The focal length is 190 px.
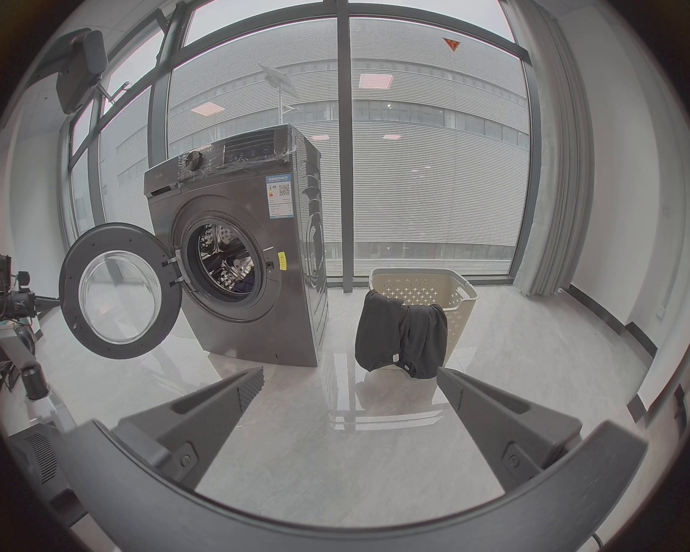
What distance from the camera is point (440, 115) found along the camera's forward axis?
89.0 cm

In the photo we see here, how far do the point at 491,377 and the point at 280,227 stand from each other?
0.964 m

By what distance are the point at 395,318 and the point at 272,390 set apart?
1.750 ft

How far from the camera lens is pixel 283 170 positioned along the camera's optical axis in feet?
1.329

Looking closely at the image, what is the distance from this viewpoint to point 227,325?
25.22 inches

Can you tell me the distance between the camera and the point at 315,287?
2.199ft

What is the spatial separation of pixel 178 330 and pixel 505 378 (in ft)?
5.644

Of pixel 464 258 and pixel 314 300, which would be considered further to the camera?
pixel 464 258

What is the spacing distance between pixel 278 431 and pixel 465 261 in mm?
1583

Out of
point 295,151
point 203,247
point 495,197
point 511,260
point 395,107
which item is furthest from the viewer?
point 511,260

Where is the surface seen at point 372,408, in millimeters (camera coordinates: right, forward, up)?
(94, 557, -459)

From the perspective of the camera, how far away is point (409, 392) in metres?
0.602

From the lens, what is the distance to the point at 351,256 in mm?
1173

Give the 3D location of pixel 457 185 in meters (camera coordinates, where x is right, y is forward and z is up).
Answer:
(0.770, 1.088, 0.617)

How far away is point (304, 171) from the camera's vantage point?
19.50 inches

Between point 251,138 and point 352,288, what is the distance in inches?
40.85

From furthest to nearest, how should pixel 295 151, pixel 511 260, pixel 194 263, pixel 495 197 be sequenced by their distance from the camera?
1. pixel 511 260
2. pixel 495 197
3. pixel 194 263
4. pixel 295 151

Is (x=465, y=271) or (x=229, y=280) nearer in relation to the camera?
(x=229, y=280)

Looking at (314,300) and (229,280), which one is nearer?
(314,300)

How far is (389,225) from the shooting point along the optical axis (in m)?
1.231

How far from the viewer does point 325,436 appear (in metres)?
0.470

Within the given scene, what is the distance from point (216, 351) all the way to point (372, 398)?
0.718 metres

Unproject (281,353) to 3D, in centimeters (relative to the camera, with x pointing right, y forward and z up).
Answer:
(-25.3, 68.1, -30.8)
